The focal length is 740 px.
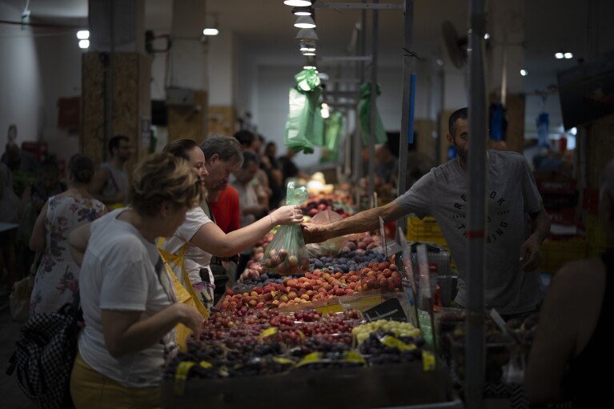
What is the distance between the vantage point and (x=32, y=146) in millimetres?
13570

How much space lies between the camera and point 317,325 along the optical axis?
131 inches

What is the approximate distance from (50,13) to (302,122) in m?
11.4

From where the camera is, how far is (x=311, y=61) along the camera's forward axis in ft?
21.2

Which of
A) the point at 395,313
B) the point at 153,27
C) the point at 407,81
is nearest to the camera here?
the point at 395,313

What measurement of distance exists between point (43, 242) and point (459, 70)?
17.3 m

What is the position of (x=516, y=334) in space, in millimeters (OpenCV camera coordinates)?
(763, 472, 2699)

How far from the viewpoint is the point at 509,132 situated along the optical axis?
42.3 ft

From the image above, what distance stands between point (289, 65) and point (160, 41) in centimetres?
1010

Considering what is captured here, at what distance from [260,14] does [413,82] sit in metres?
12.7

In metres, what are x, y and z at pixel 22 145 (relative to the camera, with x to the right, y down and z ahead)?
(-4.76, -0.99, 12.42)

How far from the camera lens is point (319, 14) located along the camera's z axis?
16500 millimetres

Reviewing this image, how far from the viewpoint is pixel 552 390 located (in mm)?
2285

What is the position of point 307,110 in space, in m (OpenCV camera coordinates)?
(0.01, -0.83, 6.52)

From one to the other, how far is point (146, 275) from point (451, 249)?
6.43 ft

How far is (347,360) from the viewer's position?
2.65 metres

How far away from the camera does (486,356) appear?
8.68 feet

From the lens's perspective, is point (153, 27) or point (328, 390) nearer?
point (328, 390)

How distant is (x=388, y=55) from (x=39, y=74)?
505 inches

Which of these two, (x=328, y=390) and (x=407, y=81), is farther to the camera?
(x=407, y=81)

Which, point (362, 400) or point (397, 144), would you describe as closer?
point (362, 400)

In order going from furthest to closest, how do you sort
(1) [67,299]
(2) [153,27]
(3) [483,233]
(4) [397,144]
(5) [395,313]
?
(4) [397,144] → (2) [153,27] → (1) [67,299] → (5) [395,313] → (3) [483,233]

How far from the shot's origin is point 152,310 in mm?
2742
